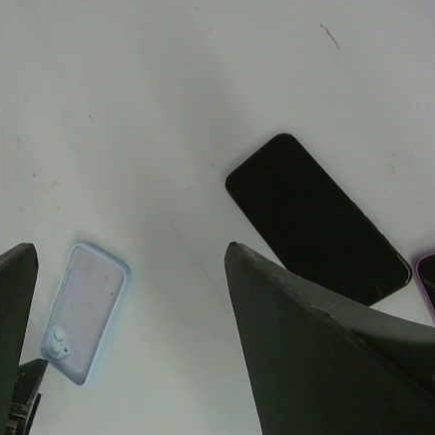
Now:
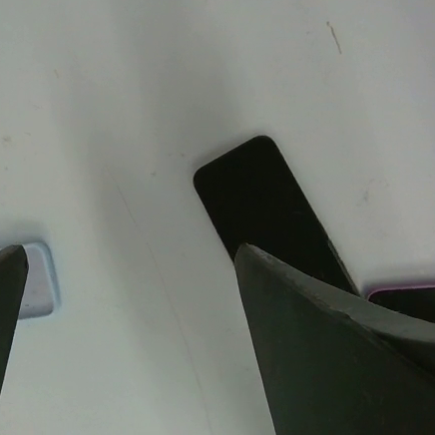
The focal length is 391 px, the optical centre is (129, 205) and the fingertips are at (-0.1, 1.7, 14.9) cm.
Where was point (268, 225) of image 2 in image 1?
[304, 215]
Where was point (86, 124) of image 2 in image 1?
[122, 155]
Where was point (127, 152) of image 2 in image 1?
[162, 173]
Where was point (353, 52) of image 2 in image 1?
[351, 44]
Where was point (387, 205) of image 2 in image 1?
[416, 173]
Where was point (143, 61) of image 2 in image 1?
[162, 91]
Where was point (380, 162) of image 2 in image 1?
[399, 135]
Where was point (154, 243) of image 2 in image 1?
[199, 253]
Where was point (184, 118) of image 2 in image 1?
[207, 133]
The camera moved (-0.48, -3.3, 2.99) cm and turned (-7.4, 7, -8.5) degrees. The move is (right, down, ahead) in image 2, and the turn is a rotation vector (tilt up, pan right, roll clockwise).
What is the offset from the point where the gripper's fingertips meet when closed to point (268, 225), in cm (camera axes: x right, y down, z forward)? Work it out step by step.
Match in image 1: (304, 215)
Lens distortion: small
Corrected for the turn = (304, 215) rotated by (7.4, -7, 8.5) degrees = (250, 186)
Parallax in y = 186 - 225 = -39 px
Pixels from centre = 186 - 205 = -19 px
Depth = (focal length × move down - pixels from centre × move ahead) / parallax = (391 × (-3.3) - (-19) × 2.99) / (-39) = (-1290.3 - (-56.81)) / (-39) = -1233.49 / (-39) = 31.6 cm
Right of the camera = (x - centre x) × depth / focal length = (268 - 129) × 31.6 / 391 = 11.2 cm
Down from the camera = (y - centre y) × depth / focal length = (225 - 205) × 31.6 / 391 = 1.6 cm
From the fingertips = (right, down, depth) - fingertips = (11.2, 1.6, 31.6) - (-0.1, 1.7, 14.9) = (11.3, -0.1, 16.7) cm
Would the fingertips close on that exact spot? no
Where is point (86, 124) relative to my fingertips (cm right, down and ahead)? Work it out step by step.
Match in image 1: (122, 155)
Lens distortion: small
Corrected for the turn = (122, 155) rotated by (7.4, -7, 8.5) degrees = (85, 98)
Parallax in y = 98 - 124 = -26 px
Pixels from centre = 98 - 205 = -107 px
Depth = (focal length × move down - pixels from centre × move ahead) / parallax = (391 × (-3.3) - (-107) × 2.99) / (-26) = (-1290.3 - (-319.93)) / (-26) = -970.37 / (-26) = 37.3 cm
Right of the camera = (x - centre x) × depth / focal length = (86 - 129) × 37.3 / 391 = -4.1 cm
Down from the camera = (y - centre y) × depth / focal length = (124 - 205) × 37.3 / 391 = -7.7 cm
From the fingertips = (right, down, depth) - fingertips = (-4.1, -7.7, 37.3) - (-0.1, 1.7, 14.9) = (-4.0, -9.4, 22.4) cm
Would the fingertips close on that exact spot? no
